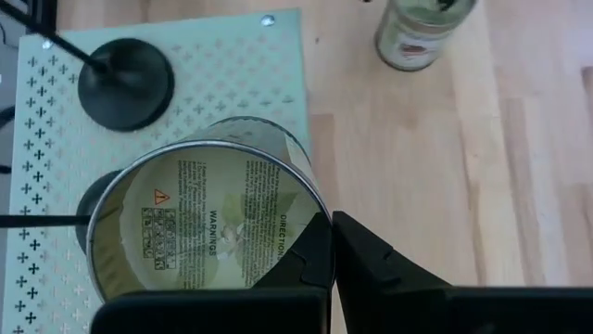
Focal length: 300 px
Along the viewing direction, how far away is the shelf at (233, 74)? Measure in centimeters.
about 21.8 cm
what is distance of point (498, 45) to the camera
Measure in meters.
about 0.351 m
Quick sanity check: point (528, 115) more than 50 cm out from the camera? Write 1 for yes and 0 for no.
0
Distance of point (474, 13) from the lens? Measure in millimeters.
about 358 mm
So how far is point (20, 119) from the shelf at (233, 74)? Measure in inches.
about 6.4 in
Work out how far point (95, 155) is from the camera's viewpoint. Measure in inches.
about 8.5 in
